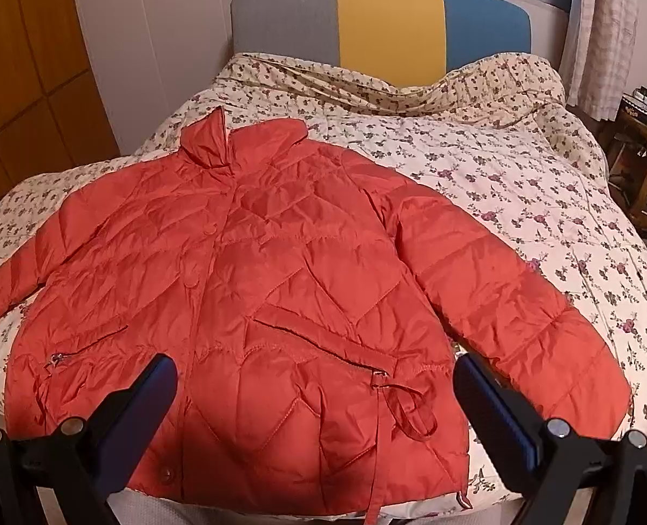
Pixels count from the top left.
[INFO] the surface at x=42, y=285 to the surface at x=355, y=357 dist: 0.486 meters
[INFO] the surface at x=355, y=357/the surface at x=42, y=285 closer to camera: The surface at x=355, y=357
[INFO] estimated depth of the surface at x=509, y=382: 0.275 meters
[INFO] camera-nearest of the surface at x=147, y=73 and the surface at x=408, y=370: The surface at x=408, y=370
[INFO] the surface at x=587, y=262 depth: 0.397 meters
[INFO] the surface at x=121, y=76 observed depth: 1.337 meters
